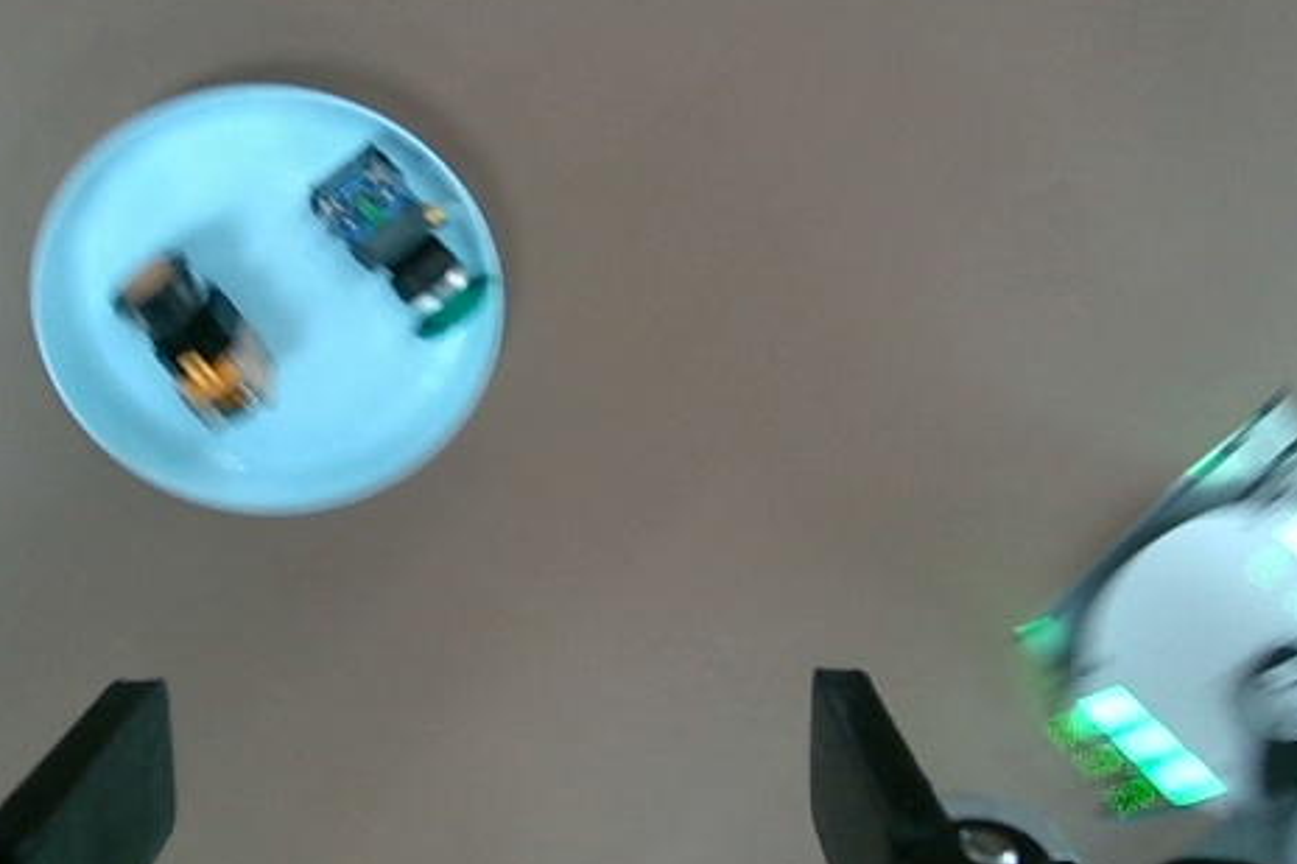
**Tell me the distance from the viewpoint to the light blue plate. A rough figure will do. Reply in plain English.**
The z-distance from the camera to the light blue plate is 0.43 meters.

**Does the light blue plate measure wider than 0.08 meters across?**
yes

